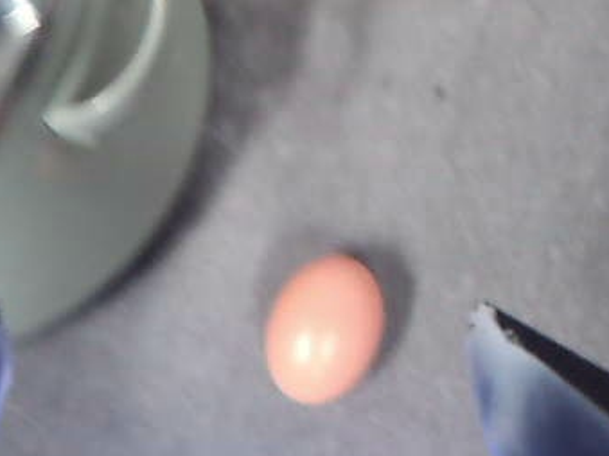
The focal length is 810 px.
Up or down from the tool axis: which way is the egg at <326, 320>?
down
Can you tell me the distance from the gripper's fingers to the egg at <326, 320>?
roughly 18.2 centimetres
